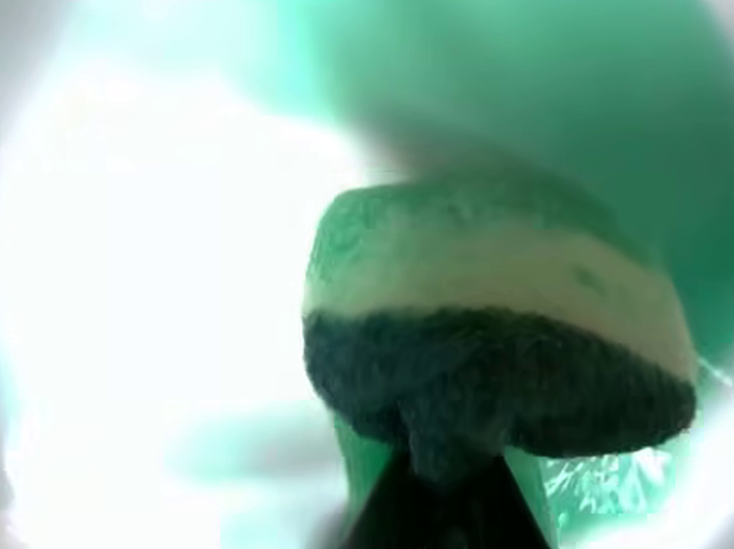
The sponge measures 4.2 cm across.
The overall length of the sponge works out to 6.4 cm.
